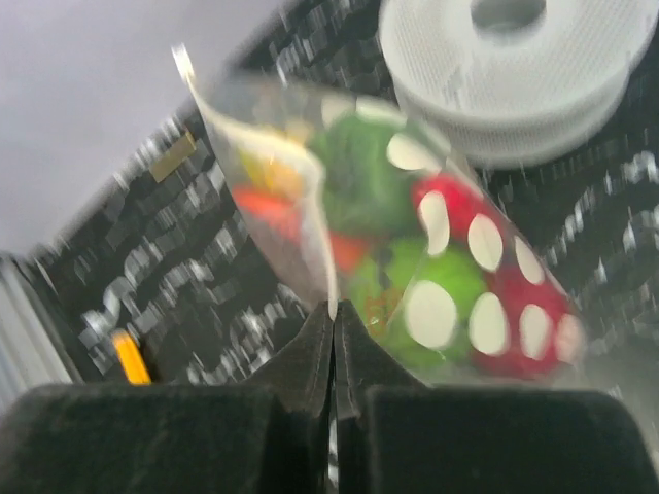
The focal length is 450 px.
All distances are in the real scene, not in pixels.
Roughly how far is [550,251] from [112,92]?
1.479ft

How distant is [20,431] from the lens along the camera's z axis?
0.106 ft

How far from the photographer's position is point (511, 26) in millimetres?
342

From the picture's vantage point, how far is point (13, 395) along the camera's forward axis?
473mm

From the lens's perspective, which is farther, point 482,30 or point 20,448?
point 482,30

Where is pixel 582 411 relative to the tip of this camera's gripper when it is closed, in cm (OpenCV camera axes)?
(1.7, -0.8, -11.7)

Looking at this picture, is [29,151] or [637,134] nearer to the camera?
[637,134]

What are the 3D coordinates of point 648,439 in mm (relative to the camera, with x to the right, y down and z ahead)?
(215, 130, 291)

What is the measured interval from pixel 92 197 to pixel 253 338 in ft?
0.880

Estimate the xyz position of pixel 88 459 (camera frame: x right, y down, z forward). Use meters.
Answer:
(-0.017, 0.015, 0.031)

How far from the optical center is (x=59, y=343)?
474mm

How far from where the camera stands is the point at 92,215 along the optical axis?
0.503m

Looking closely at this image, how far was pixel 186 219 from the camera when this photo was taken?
1.508 ft

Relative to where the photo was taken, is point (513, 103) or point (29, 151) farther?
point (29, 151)

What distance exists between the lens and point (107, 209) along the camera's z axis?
0.498 metres

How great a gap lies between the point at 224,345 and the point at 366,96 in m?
0.270

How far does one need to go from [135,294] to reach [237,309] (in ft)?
0.391

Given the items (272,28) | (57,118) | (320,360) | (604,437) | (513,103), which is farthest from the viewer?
(272,28)

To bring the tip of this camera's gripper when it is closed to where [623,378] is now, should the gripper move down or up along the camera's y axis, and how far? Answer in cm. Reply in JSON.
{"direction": "down", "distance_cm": 7.2}

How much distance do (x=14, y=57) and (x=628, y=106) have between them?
52.1cm

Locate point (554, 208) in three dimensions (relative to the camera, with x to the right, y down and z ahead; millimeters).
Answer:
(179, -31, 350)

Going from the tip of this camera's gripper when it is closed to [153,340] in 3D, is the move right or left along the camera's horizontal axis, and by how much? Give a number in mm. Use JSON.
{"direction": "left", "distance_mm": 171}

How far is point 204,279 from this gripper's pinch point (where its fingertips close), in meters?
0.310

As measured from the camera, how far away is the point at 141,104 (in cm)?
49.9

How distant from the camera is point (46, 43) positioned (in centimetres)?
40.3

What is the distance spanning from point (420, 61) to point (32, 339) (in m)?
0.484

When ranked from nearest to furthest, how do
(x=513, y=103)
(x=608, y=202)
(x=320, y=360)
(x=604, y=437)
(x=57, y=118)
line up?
1. (x=604, y=437)
2. (x=320, y=360)
3. (x=513, y=103)
4. (x=608, y=202)
5. (x=57, y=118)
